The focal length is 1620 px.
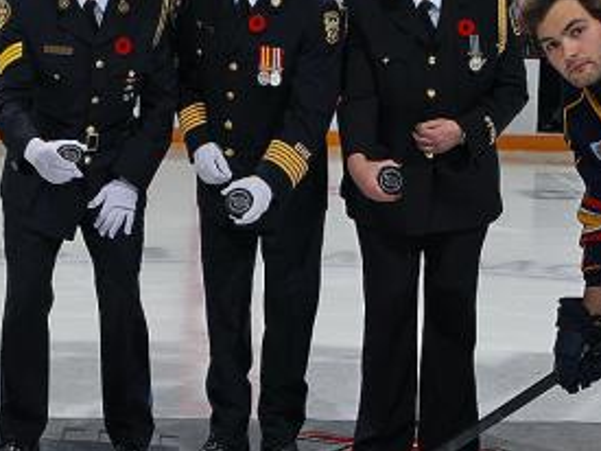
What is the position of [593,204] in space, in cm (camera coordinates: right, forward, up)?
(65, 361, 5)

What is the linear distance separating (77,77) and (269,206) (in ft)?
1.81

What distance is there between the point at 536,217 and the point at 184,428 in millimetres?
4363

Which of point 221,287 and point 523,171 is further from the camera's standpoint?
point 523,171

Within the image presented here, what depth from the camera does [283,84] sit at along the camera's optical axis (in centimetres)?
389

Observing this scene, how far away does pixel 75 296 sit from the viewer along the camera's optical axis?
605cm

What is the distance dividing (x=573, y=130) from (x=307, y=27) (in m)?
0.75

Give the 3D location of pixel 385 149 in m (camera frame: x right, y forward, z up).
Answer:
(0.21, 3.95, 0.18)

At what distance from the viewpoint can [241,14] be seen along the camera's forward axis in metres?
3.88

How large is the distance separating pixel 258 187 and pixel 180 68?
17.7 inches

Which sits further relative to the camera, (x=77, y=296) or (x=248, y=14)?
(x=77, y=296)

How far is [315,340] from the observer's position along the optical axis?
17.9 feet

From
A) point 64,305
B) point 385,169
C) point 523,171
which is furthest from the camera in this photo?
point 523,171

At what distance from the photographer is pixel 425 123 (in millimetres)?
3805

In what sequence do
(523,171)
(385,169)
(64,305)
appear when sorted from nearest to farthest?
(385,169), (64,305), (523,171)

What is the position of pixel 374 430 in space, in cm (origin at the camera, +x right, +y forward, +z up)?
(18, 395, -50)

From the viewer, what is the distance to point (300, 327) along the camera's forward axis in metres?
4.00

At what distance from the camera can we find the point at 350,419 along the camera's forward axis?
4.50 m

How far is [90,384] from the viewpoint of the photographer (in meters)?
4.78

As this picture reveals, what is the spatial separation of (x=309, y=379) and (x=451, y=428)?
1027 millimetres

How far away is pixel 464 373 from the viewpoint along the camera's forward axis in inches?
156

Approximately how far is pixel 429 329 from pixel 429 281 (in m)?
0.12

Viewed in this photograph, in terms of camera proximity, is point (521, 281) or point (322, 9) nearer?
point (322, 9)
